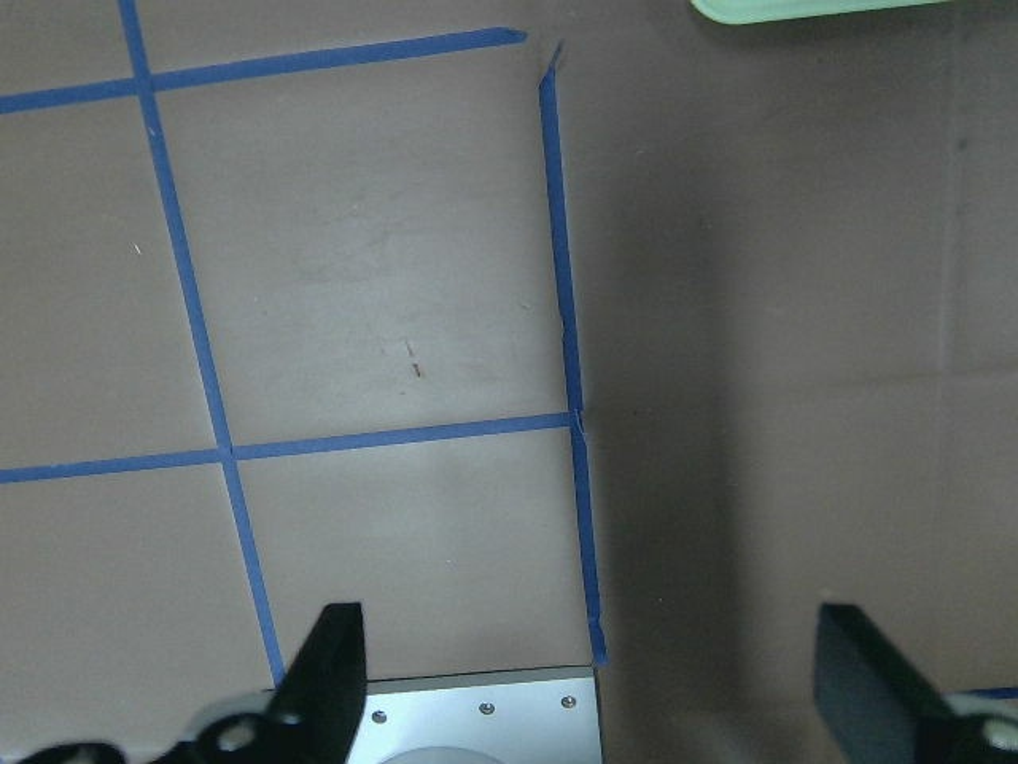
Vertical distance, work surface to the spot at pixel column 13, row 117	0.0 inches
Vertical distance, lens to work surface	18.6 inches
